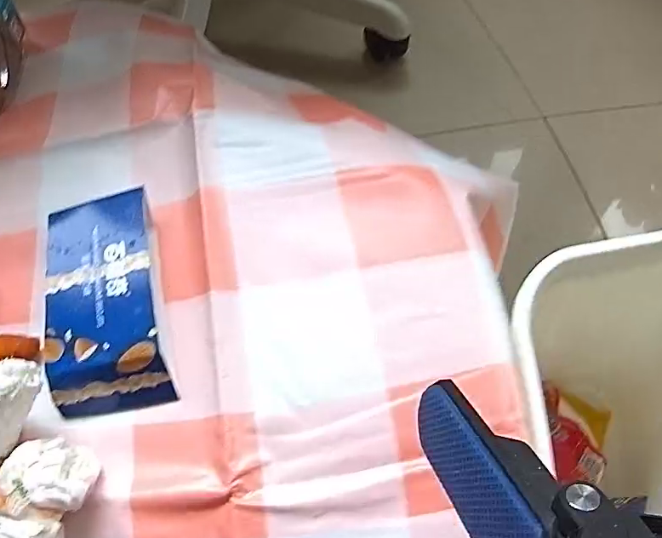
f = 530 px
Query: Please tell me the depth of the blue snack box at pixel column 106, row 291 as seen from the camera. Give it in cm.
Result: About 22.2 cm.
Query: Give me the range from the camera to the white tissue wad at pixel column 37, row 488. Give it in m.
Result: About 0.167 m.
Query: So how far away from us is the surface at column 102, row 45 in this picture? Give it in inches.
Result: Looks like 13.0 in.
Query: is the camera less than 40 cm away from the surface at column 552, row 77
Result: no
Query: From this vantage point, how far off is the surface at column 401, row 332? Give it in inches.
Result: I'd say 9.2 in.
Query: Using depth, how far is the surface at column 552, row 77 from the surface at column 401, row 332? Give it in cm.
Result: The distance is about 61.6 cm.
